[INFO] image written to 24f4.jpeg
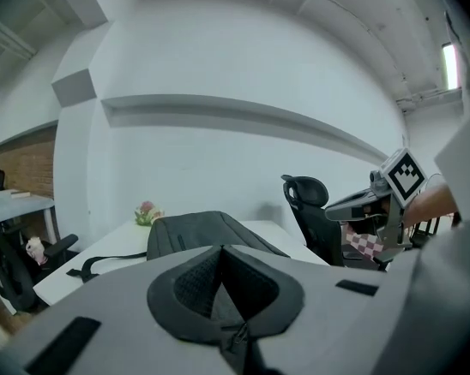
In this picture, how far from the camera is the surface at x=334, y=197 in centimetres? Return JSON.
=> {"answer_cm": 117.6}
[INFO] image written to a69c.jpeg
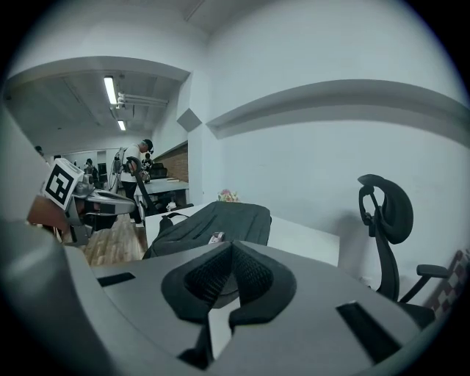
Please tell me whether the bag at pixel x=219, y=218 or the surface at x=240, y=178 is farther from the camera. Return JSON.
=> {"answer": "surface at x=240, y=178"}
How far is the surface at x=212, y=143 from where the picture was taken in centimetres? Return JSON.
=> {"answer_cm": 112.4}
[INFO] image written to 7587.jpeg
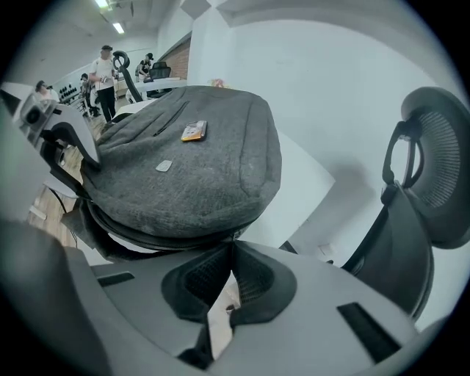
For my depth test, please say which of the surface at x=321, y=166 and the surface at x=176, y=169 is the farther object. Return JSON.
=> {"answer": "surface at x=321, y=166"}
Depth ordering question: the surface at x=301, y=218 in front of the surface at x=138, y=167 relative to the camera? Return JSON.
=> {"answer": false}
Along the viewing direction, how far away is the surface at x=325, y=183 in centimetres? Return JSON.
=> {"answer_cm": 25.2}
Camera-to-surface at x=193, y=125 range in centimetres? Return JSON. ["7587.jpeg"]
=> {"answer_cm": 19.0}
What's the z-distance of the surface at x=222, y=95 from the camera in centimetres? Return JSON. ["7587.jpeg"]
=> {"answer_cm": 26.3}
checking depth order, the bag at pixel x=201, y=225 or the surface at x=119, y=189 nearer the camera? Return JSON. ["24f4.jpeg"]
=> {"answer": "bag at pixel x=201, y=225"}
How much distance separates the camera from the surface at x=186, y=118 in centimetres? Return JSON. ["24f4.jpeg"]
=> {"answer_cm": 76.4}
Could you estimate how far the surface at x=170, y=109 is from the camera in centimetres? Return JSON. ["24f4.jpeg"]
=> {"answer_cm": 72.6}
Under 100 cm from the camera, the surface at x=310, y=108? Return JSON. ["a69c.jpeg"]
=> {"answer": true}
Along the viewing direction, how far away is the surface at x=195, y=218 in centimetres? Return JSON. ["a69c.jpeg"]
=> {"answer_cm": 44.6}
